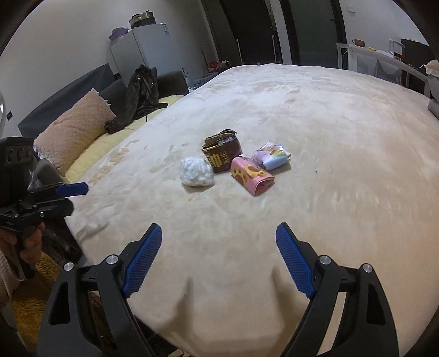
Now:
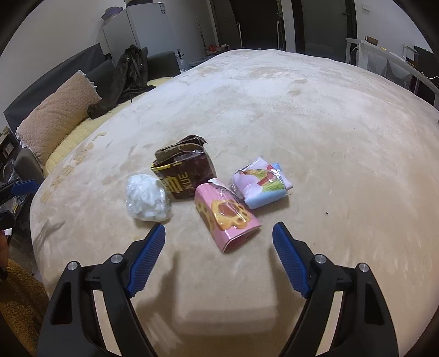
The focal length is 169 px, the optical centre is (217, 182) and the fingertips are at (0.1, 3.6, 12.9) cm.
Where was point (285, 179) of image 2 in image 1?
[286, 151]
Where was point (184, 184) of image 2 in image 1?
[223, 160]
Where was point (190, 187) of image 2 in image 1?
[227, 162]
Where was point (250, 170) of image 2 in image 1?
[263, 148]
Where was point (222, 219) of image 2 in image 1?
[251, 172]
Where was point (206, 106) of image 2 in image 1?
[225, 116]
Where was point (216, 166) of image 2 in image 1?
[242, 148]
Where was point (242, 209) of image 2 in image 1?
[262, 169]
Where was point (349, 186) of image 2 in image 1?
[332, 155]
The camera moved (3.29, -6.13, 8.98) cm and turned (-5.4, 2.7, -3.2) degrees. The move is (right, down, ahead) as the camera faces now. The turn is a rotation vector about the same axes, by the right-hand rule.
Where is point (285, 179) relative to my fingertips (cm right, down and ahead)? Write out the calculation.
Match in image 1: (286, 151)
Lens distortion: too large to triangulate
Estimated depth ≈ 14.8 cm
Right of the camera ≈ 6.3 cm
Down from the camera ≈ -0.3 cm
Offset = (right, down, depth) - fingertips = (6.3, -0.3, 14.8) - (0.1, 3.6, 12.9) = (6.2, -3.9, 1.9) cm
Would the fingertips close on that exact spot? no
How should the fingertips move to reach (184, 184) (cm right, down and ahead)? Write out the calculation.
Match in image 1: (223, 160)
Lens distortion: small
Without the rotation = (223, 160) rotated by (5.4, -2.7, 3.2) degrees = (217, 144)
Disparity in y = 144 - 184 = -40 px
Pixels from centre = 144 - 182 = -38 px
Depth = (focal length · move down - pixels from centre · move ahead) / disparity = (169 · (-6.13) - (-38) · 8.98) / (-40) = (-1035.97 - (-341.24)) / (-40) = -694.73 / (-40) = 17.4 cm
Right of the camera = (x - centre x) · depth / focal length = (184 - 217) · 17.4 / 169 = -3.4 cm
Down from the camera = (y - centre y) · depth / focal length = (184 - 182) · 17.4 / 169 = 0.2 cm
Offset = (right, down, depth) - fingertips = (-3.4, 0.2, 17.4) - (0.1, 3.6, 12.9) = (-3.5, -3.4, 4.5) cm
Would the fingertips close on that exact spot? no
